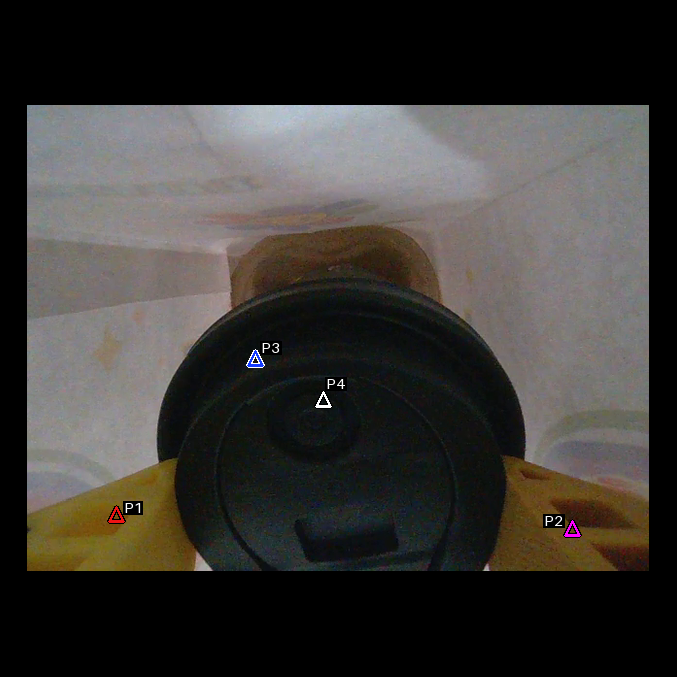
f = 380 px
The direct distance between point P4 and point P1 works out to 44 mm.
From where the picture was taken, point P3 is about 76 mm away.
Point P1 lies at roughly 70 mm from the camera.
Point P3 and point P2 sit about 62 mm from each other.
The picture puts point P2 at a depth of 60 mm.
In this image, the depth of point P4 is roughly 74 mm.
